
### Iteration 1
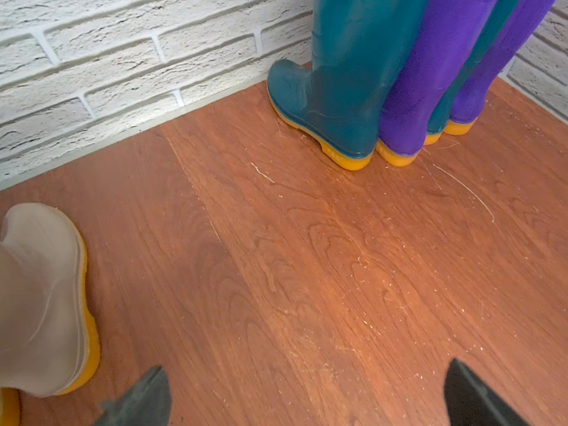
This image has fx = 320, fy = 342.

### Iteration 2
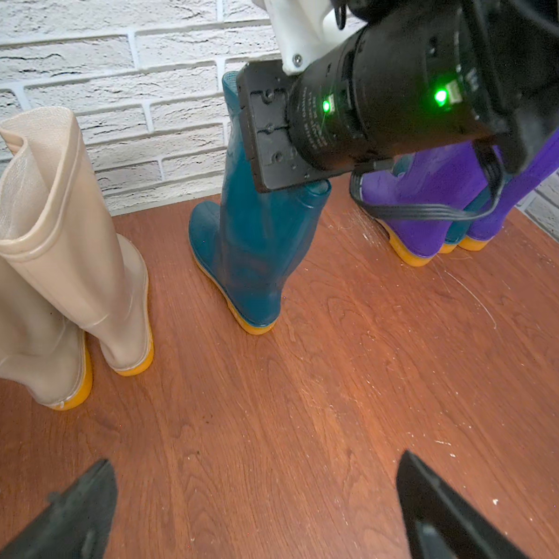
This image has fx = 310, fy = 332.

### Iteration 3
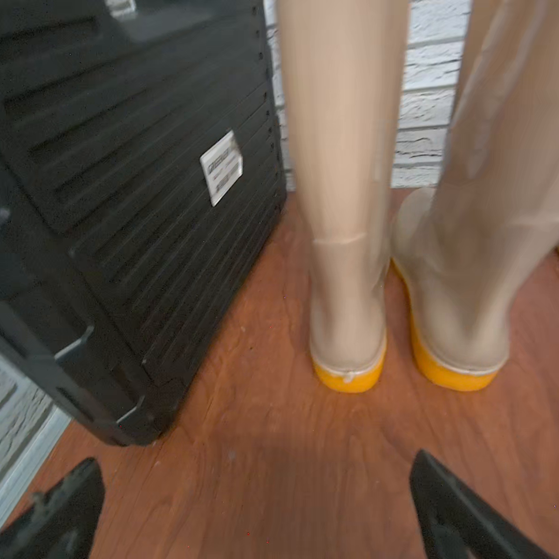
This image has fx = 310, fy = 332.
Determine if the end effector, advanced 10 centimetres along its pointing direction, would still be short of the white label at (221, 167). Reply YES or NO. YES
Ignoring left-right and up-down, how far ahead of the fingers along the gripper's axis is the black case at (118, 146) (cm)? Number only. 12.3
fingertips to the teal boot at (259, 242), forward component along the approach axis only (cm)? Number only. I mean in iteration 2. 24.1
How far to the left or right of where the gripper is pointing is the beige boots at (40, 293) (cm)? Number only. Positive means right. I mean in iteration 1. -26.3
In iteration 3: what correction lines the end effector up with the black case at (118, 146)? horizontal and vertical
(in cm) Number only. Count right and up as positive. (-7.6, 7.5)
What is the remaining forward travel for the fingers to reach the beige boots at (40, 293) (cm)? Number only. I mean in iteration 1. 17.7
